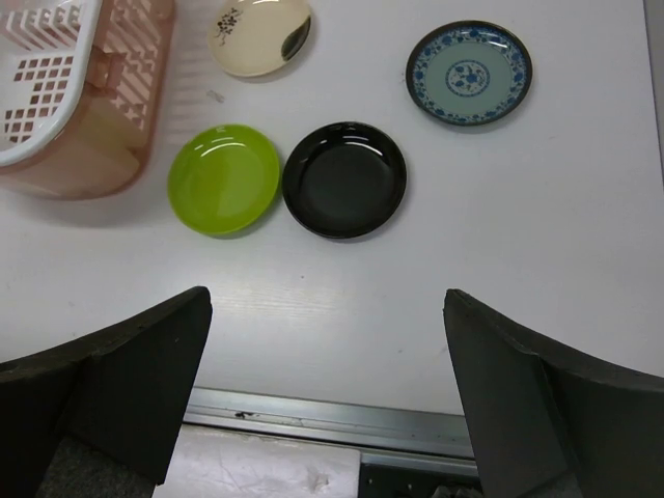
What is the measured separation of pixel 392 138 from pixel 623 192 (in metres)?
0.268

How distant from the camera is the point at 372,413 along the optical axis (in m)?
0.437

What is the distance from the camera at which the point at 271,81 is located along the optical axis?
55.8cm

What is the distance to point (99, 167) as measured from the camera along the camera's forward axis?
478 mm

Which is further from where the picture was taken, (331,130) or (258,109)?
(258,109)

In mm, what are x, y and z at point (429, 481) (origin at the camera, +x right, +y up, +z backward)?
(88, -237, -406)

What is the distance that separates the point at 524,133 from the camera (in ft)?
1.590

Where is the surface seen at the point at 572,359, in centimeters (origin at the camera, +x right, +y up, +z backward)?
(4.7, -2.3, -8.2)

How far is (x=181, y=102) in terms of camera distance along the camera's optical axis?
0.573 m

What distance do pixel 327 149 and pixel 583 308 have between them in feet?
1.124

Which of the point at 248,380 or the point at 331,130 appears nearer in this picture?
the point at 248,380

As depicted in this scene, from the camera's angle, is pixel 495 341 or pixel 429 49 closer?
pixel 495 341

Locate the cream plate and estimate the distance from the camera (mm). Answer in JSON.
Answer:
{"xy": [259, 34], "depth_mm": 579}

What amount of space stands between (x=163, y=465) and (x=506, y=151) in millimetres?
477

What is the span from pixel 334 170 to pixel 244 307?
0.653 ft

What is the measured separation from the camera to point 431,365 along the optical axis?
1.438 ft

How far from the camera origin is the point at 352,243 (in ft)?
1.591

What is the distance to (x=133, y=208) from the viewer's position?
544 mm
